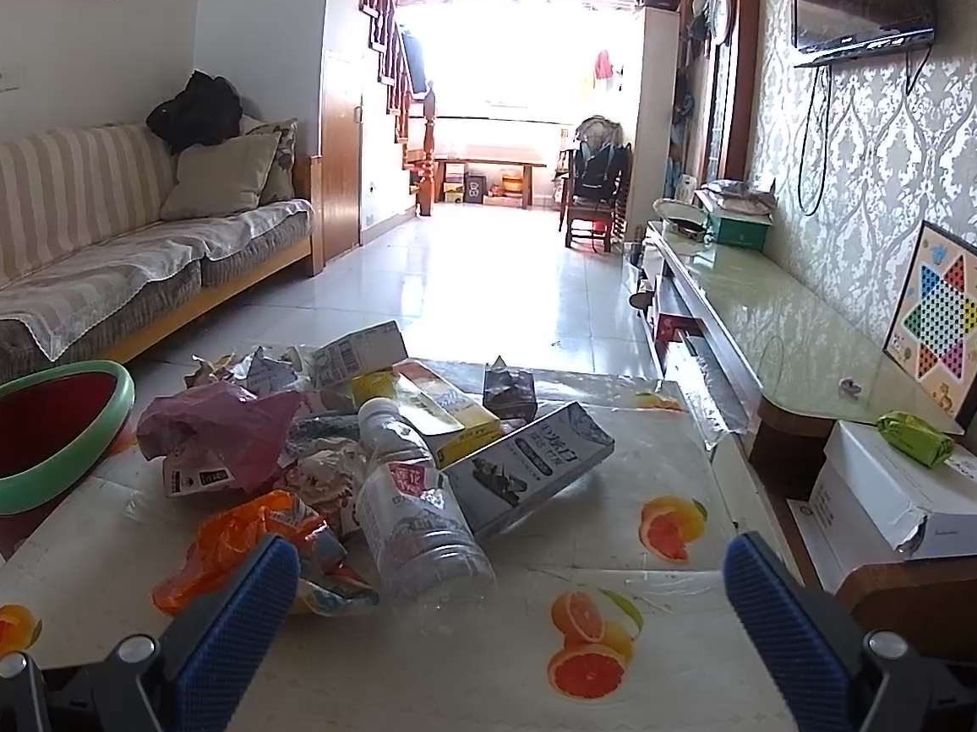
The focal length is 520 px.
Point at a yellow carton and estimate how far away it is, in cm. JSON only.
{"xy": [451, 421], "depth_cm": 39.3}
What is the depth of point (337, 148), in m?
2.427
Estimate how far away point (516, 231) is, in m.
3.640
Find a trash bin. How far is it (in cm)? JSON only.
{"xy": [84, 410], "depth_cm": 46.1}
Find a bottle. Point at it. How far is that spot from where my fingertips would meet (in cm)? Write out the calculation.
Where the fingertips would meet: pixel (515, 532), depth: about 12.9 cm
Bottle: pixel (432, 562), depth: about 24.5 cm
Ahead = object depth - fingertip depth = 24.5 - 12.9 = 11.6 cm
Right of the fingertips: about -4.0 cm
Down from the fingertips: about 4.9 cm
Distance = sqrt(ahead^2 + right^2 + down^2) = sqrt(11.6^2 + (-4.0)^2 + 4.9^2) = 13.2 cm
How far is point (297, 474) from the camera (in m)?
0.319
